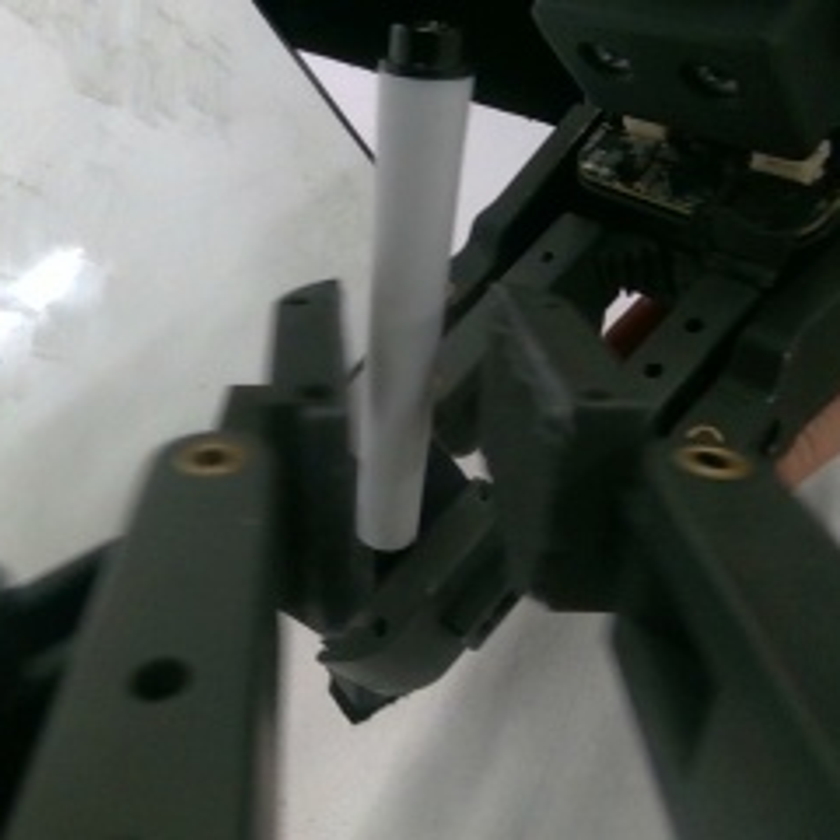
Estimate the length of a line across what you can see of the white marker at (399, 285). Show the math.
Physical size ≈ 1.0 cm
Edges: (371, 283), (445, 290)
Apparent size = √((445 − 371)² + (290 − 283)²) = 74 px
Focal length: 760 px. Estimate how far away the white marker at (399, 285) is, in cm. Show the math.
Distance = focal length × physical size ÷ apparent size = 760 × 1.0 ÷ 74 = 10.3 cm
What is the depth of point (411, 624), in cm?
12.1
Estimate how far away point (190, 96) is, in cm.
24.6
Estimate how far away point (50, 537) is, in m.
0.183
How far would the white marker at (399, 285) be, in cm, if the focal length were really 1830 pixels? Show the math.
Distance = focal length × physical size ÷ apparent size = 1830 × 1.0 ÷ 74 = 24.7 cm
